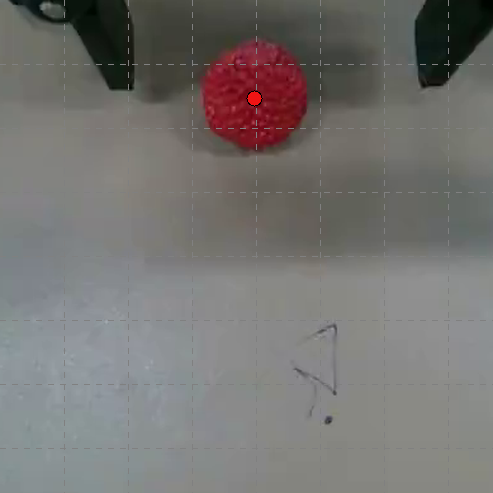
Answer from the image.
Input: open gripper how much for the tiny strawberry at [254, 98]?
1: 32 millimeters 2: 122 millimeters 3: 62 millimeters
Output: 1
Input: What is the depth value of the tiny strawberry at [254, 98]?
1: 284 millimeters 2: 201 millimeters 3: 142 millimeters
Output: 3
